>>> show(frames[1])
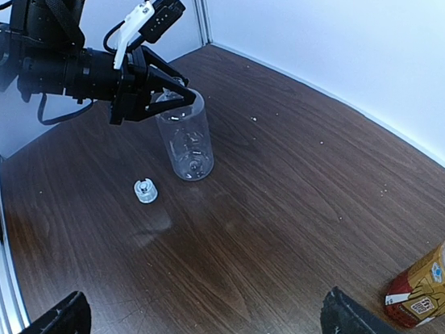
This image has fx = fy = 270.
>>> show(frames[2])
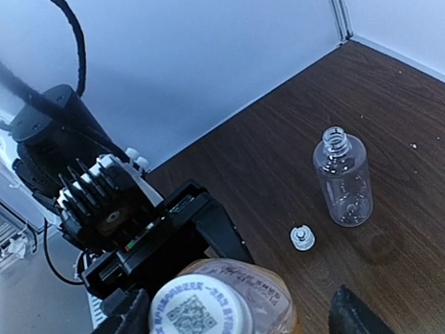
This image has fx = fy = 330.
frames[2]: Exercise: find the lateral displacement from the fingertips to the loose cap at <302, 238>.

0.094m right

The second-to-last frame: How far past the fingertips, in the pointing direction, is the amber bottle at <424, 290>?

around 0.062m

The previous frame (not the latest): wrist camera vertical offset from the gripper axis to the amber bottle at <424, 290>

0.101m down

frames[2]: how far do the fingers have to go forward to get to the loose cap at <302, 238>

around 0.294m

